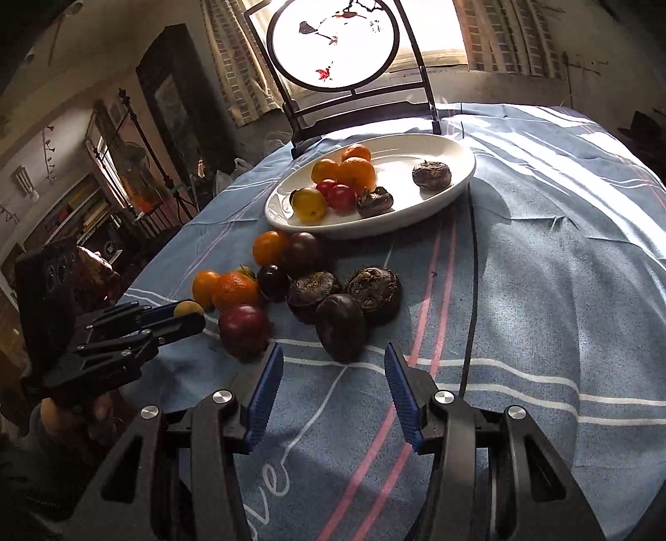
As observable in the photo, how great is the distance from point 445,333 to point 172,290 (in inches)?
13.54

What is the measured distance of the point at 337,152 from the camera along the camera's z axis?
378mm

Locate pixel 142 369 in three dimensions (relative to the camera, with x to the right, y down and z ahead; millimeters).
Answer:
(-187, 84, 188)

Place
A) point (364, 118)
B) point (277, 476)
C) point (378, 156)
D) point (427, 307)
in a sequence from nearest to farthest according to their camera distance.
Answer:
point (277, 476)
point (427, 307)
point (378, 156)
point (364, 118)

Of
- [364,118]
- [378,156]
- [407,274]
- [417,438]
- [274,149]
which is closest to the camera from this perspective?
[417,438]

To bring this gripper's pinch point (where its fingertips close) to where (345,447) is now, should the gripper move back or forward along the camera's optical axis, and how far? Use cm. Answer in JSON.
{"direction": "back", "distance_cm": 2.3}

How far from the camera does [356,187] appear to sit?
27.0 centimetres

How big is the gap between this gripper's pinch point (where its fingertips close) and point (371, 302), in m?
0.045

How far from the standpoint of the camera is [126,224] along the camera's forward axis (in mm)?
2945

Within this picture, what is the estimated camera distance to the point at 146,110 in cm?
128.0

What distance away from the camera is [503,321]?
12.9 cm

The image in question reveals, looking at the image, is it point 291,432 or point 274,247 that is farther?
point 274,247

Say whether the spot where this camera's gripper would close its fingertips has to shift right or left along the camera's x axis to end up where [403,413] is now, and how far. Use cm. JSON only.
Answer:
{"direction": "right", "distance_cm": 2.4}

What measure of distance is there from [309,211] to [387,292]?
0.145 meters

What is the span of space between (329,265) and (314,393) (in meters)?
0.109

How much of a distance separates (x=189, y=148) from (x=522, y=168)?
1945 mm

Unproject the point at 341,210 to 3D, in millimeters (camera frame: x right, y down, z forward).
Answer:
(7, -77, 264)

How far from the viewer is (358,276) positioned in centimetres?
17.6

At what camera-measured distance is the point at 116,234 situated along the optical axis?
294.2cm

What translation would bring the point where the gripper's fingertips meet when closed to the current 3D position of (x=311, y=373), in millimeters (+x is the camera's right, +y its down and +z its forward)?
(-15, 20, 25)

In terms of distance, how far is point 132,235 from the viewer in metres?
2.939

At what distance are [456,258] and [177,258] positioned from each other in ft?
1.369

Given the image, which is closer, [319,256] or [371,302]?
[371,302]

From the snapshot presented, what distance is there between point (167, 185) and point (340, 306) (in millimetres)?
2436

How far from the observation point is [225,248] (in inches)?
13.22

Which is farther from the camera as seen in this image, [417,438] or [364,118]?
[364,118]

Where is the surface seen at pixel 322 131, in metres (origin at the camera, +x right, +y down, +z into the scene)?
(-0.030, -0.384, 0.567)
